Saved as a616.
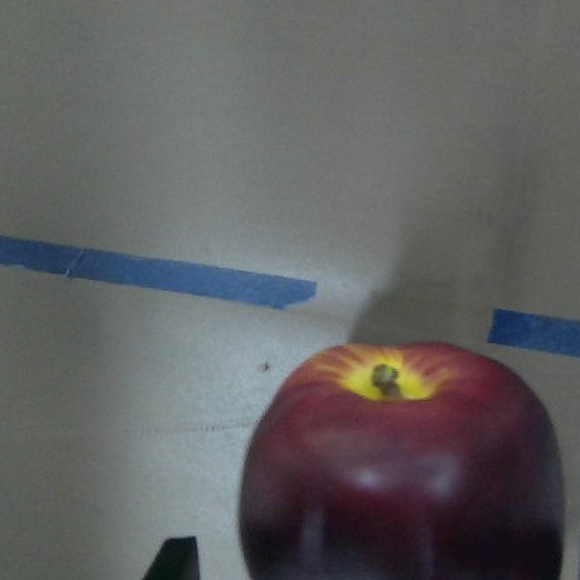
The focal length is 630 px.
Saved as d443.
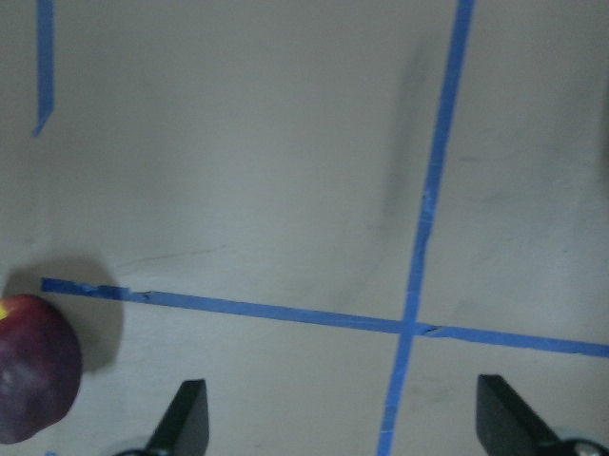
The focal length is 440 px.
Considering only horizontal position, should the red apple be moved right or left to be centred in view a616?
left
